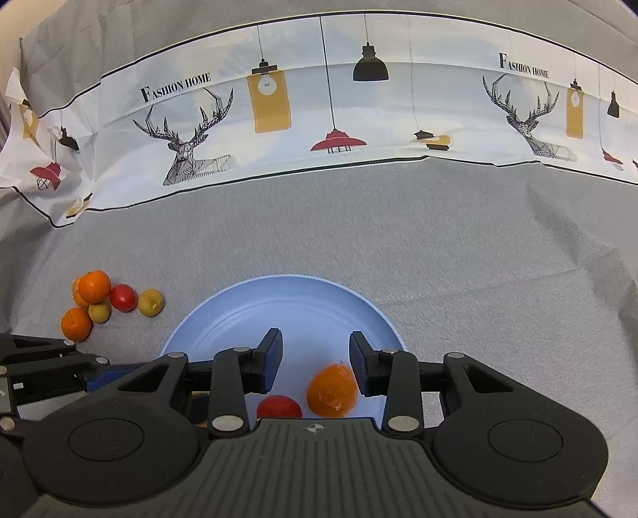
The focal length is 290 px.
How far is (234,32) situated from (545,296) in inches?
21.66

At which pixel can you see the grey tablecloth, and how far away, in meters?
[478, 259], 0.272 meters

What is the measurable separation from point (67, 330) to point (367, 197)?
14.84 inches

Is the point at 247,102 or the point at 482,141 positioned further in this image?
the point at 247,102

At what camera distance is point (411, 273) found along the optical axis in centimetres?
27.3

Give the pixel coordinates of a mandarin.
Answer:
[332, 391]

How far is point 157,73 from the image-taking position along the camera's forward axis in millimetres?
375

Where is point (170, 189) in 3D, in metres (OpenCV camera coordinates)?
(-0.217, -0.117, 0.402)

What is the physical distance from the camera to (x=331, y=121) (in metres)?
0.44

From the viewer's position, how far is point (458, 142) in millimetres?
379

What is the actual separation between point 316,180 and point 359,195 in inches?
2.40

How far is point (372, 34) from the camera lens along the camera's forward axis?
0.36 metres

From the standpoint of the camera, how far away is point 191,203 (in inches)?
14.65

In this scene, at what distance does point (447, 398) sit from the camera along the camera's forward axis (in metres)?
0.08

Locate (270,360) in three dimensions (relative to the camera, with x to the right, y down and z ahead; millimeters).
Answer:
(-17, 36, 110)

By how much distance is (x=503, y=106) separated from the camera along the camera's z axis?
0.41 metres

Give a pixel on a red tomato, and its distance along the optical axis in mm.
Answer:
(279, 407), 186 mm

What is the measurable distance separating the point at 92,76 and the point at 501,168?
0.71 m

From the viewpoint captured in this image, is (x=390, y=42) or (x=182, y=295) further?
(x=390, y=42)

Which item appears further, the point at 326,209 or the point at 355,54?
the point at 355,54
